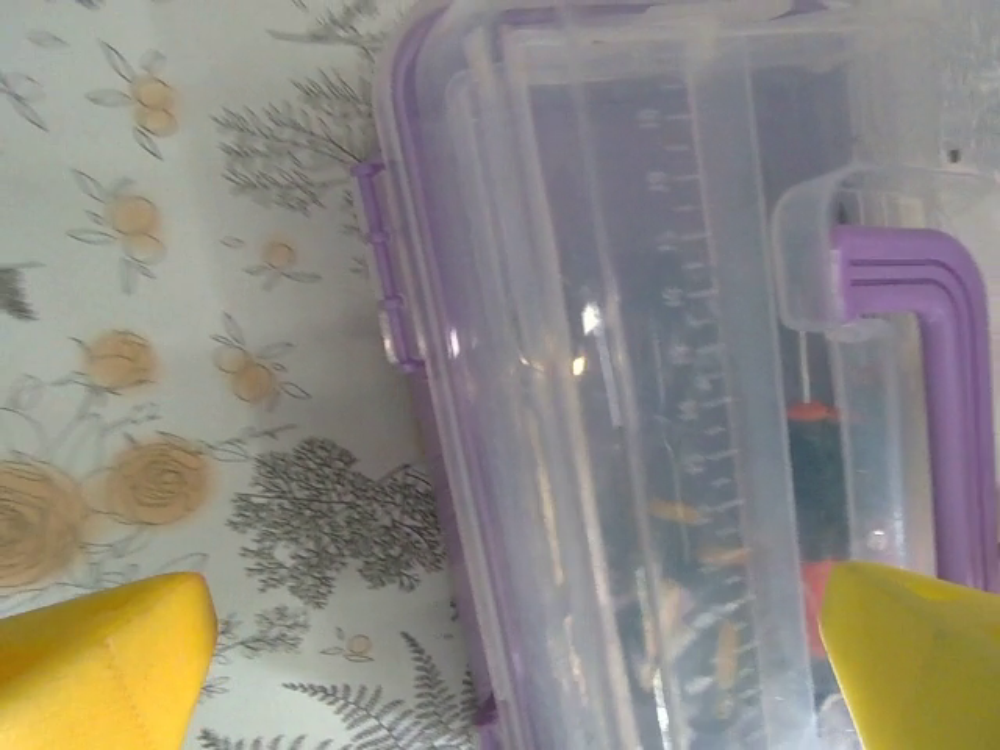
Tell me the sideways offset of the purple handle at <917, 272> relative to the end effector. About 3.6 in right, I think.
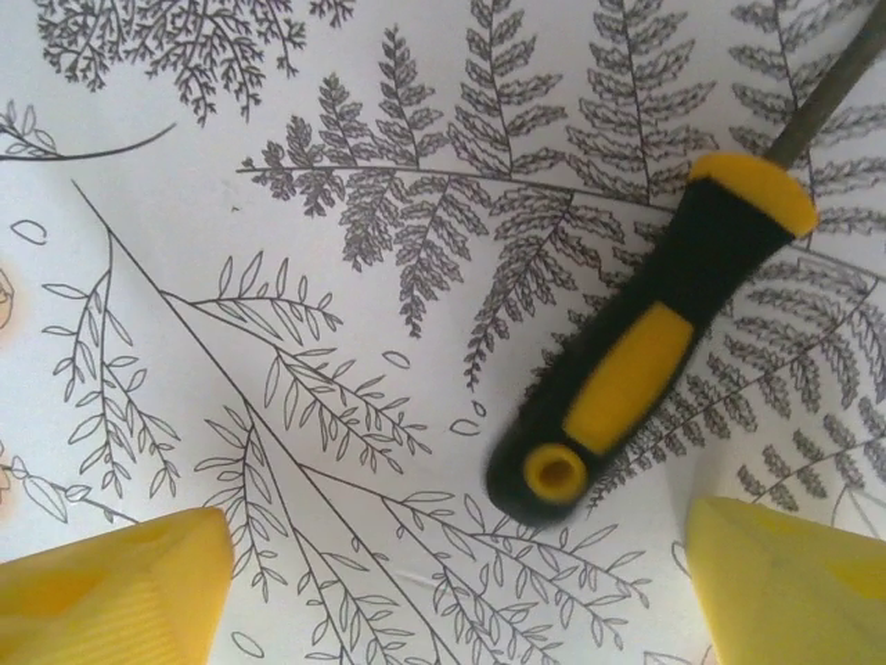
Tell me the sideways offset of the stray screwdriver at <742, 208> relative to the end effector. About 1.6 in right, I think.
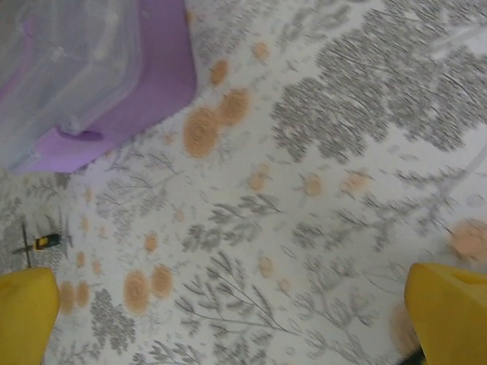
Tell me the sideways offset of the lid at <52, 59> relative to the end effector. About 4.9 in left, I think.
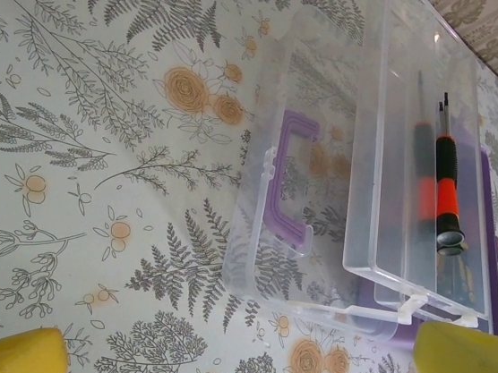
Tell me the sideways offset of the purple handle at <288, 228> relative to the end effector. About 1.8 in right, I think.
